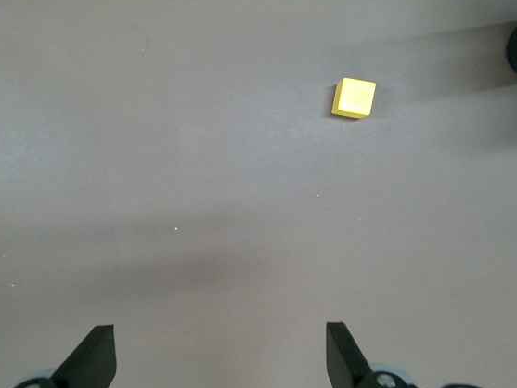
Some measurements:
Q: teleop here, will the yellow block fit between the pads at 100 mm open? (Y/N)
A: Y.
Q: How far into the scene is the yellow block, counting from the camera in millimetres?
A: 529 mm.
